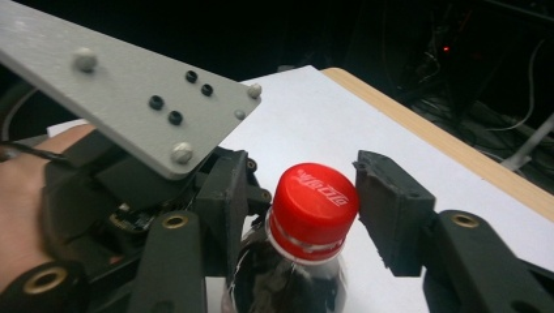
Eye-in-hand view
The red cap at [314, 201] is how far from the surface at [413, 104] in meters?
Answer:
1.95
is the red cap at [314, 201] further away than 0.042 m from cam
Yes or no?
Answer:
Yes
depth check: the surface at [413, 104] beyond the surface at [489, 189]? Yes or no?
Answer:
Yes
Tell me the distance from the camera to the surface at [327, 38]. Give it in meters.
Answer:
1.55
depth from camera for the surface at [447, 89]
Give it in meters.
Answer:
1.74
